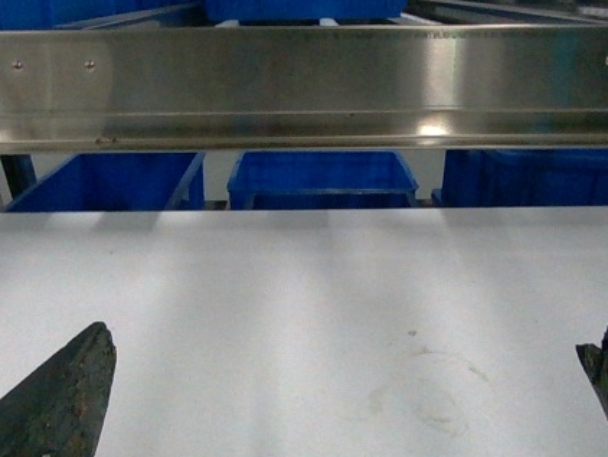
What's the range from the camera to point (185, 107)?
47.1 cm.
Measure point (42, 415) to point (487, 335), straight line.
37.8 cm.
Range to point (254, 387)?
37.4 cm.
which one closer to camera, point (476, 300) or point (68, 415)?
Point (68, 415).
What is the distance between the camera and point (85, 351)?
8.8 cm.
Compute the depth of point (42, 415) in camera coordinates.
7.7 cm.
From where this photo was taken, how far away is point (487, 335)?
41.4 cm.
